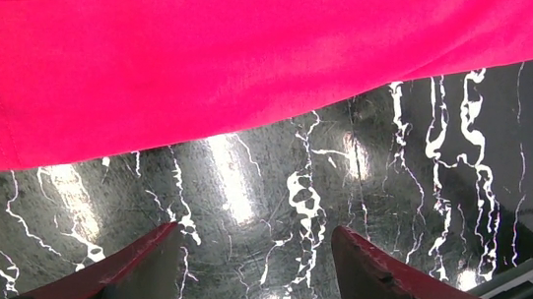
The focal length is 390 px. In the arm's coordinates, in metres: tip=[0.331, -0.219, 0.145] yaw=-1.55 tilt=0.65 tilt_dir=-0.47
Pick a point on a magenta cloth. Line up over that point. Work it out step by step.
Magenta cloth: at (104, 49)
Going straight down, the gripper lands at: (193, 156)
Gap right in the image: about -0.052 m
Gap up in the image: about 0.070 m
Image right, in the arm's axes = (cos(yaw), sin(yaw)) = (cos(-1.55), sin(-1.55)) = (0.021, -1.000)
Image up, in the arm's axes = (-sin(yaw), cos(yaw)) = (1.000, 0.021)
Move = gap right * image right + gap up * image up = -0.052 * (0.021, -1.000) + 0.070 * (1.000, 0.021) = (0.069, 0.053) m
New position = tip + move = (0.331, -0.219) + (0.069, 0.053) = (0.400, -0.166) m
Length of the move = sqrt(0.069^2 + 0.053^2) = 0.087 m
Lined up already (within 0.02 m)? 0.087 >= 0.02, so no
